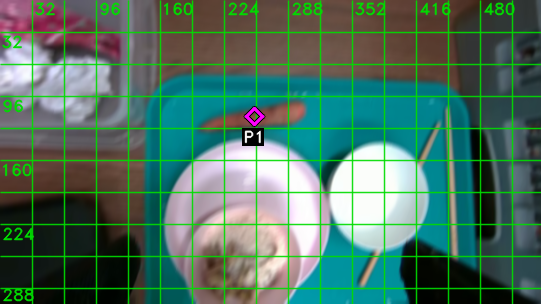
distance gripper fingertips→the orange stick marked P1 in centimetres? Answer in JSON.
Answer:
{"estimate_cm": 23.1}
